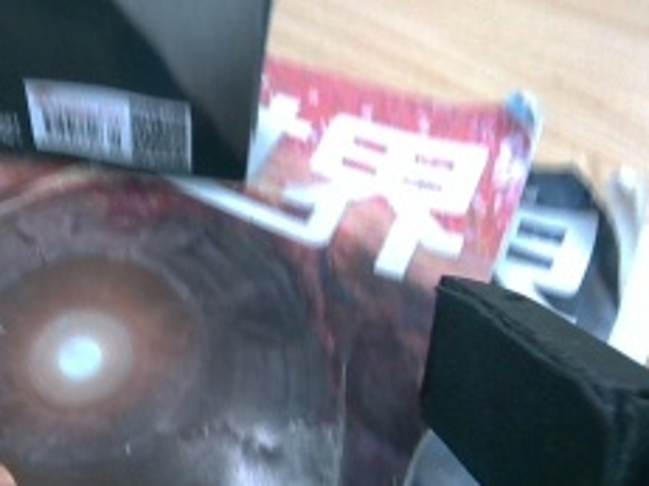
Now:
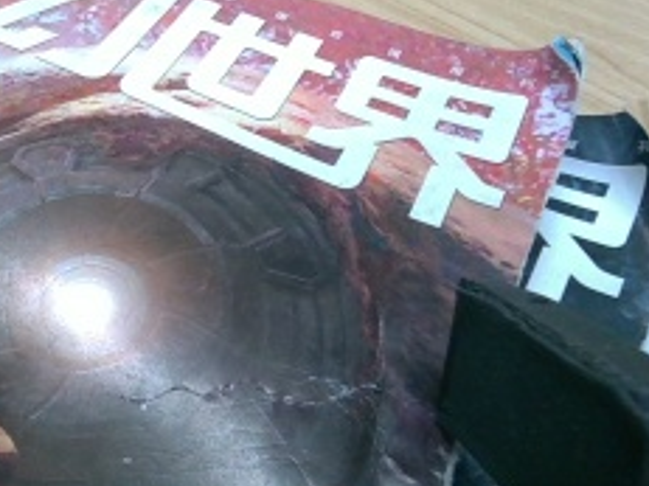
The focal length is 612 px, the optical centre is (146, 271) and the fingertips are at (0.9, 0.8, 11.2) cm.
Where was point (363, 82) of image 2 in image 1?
[336, 141]
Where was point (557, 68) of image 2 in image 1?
[514, 121]
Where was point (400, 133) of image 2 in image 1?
[369, 189]
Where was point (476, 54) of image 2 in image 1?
[442, 108]
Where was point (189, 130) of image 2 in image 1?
[175, 193]
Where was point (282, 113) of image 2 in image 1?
[260, 174]
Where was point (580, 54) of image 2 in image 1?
[533, 107]
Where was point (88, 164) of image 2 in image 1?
[84, 227]
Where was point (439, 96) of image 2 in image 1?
[407, 152]
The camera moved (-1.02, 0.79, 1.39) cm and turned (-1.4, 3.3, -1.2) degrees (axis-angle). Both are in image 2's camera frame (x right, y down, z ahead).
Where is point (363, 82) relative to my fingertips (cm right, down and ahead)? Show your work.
Match in image 1: (336, 141)
Lens distortion: small
Corrected for the turn = (336, 141) rotated by (1.4, -3.3, 1.2) degrees = (302, 131)
Shift in x = 302 - 363 = -61 px
Pixels from centre = 302 - 146 = 156 px
Depth = (focal length * move right - pixels from centre * move ahead) / shift = (612 * (-1.02) - 156 * 1.39) / (-61) = (-624.24 - 216.84) / (-61) = -841.08 / (-61) = 13.8 cm
Right of the camera = (x - centre x) * depth / focal length = (363 - 146) * 13.8 / 612 = 4.9 cm
Down from the camera = (y - centre y) * depth / focal length = (82 - 271) * 13.8 / 612 = -4.3 cm
From the fingertips = (right, down, depth) - fingertips = (4.9, -4.3, 13.8) - (0.9, 0.8, 11.2) = (4.0, -5.1, 2.6) cm
Between the fingers? no
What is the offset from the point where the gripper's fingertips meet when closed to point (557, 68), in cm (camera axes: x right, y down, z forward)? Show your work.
Match in image 1: (514, 121)
Lens distortion: small
Corrected for the turn = (514, 121) rotated by (1.4, -3.3, 1.2) degrees = (473, 117)
Shift in x = 473 - 557 = -84 px
Pixels from centre = 473 - 146 = 327 px
Depth = (focal length * move right - pixels from centre * move ahead) / shift = (612 * (-1.02) - 327 * 1.39) / (-84) = (-624.24 - 454.53) / (-84) = -1078.77 / (-84) = 12.8 cm
Right of the camera = (x - centre x) * depth / focal length = (557 - 146) * 12.8 / 612 = 8.6 cm
Down from the camera = (y - centre y) * depth / focal length = (68 - 271) * 12.8 / 612 = -4.2 cm
From the fingertips = (right, down, depth) - fingertips = (8.6, -4.2, 12.8) - (0.9, 0.8, 11.2) = (7.7, -5.0, 1.6) cm
Between the fingers? no
